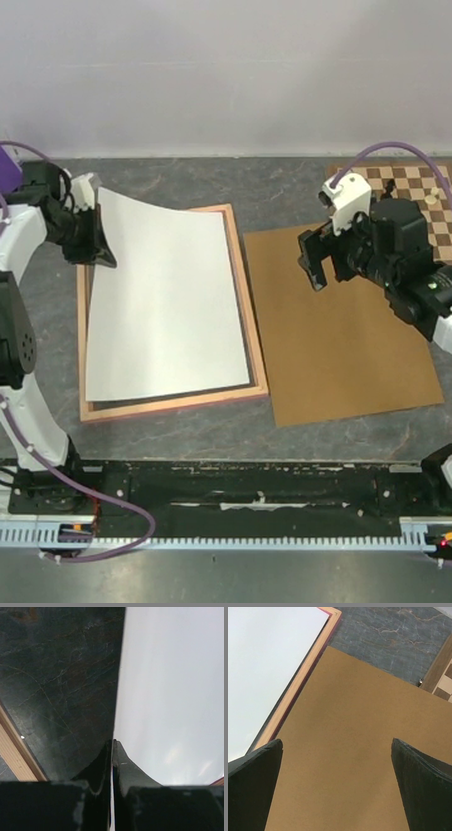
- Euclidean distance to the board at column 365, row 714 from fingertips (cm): 22
